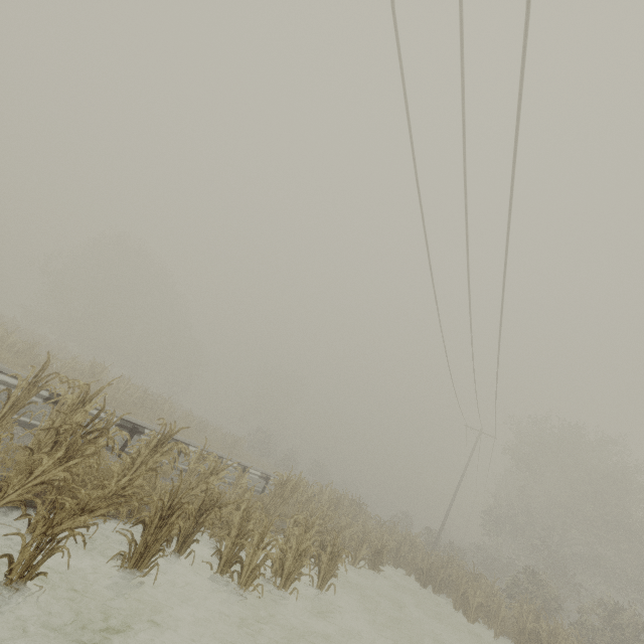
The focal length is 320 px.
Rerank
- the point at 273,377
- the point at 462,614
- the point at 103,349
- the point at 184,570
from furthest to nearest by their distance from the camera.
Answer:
the point at 273,377 > the point at 103,349 > the point at 462,614 > the point at 184,570

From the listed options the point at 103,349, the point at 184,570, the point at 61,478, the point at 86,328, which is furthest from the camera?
the point at 103,349

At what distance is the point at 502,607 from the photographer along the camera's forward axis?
13406 millimetres

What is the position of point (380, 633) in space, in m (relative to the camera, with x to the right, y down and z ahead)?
(1.66, 8.80, 9.10)

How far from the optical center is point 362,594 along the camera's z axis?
11.8 metres

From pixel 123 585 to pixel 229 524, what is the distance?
9.60 ft

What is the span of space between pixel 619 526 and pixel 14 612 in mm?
34472

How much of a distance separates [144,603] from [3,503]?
8.72 feet

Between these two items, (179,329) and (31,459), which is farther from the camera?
(179,329)

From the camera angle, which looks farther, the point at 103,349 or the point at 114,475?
the point at 103,349

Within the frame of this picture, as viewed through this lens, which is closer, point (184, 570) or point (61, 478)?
point (61, 478)

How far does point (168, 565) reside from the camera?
5.96 meters

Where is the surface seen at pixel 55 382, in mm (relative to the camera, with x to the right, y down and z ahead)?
(-13535, 3096, 16375)

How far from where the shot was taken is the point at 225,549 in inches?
245

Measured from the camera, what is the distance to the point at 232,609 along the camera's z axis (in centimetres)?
583

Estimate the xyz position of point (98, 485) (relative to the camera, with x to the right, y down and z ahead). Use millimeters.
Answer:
(-4142, 3025, 5957)

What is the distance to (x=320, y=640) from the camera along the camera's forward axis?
698cm

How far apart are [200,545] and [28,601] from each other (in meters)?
4.06

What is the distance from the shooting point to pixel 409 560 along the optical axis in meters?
16.6

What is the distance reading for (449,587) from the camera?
1684cm
